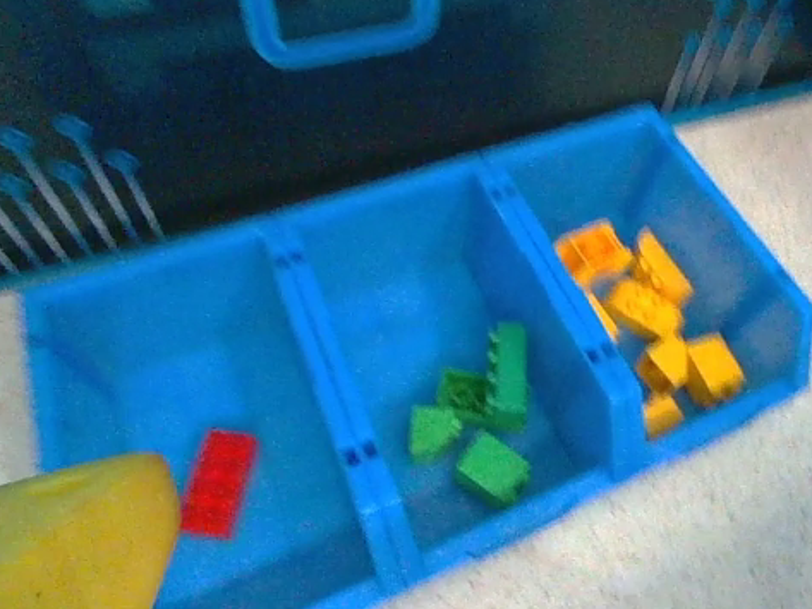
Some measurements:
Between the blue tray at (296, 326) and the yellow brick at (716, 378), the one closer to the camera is the blue tray.
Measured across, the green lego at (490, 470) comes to 45 mm.
